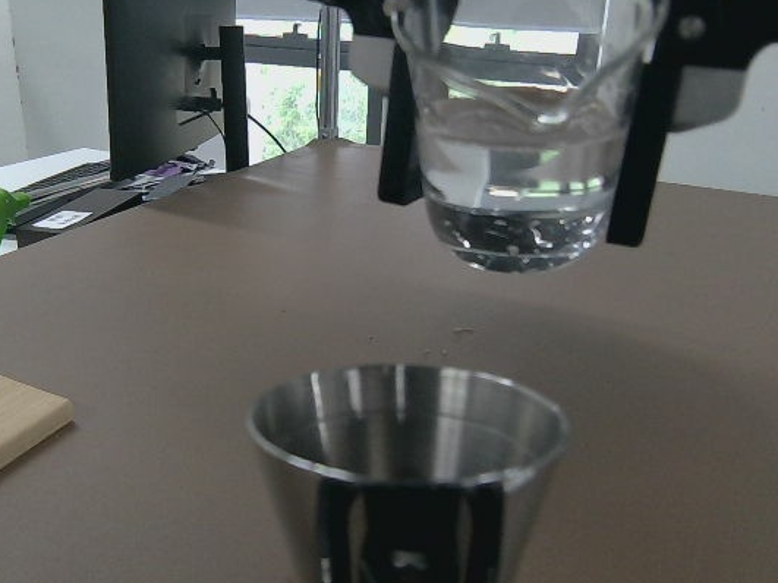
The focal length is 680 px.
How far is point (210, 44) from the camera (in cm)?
119.7
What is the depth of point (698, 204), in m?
1.06
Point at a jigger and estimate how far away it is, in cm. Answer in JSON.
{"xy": [412, 526], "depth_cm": 13.3}
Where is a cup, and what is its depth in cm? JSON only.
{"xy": [526, 28], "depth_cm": 12.4}
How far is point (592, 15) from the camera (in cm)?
12.0
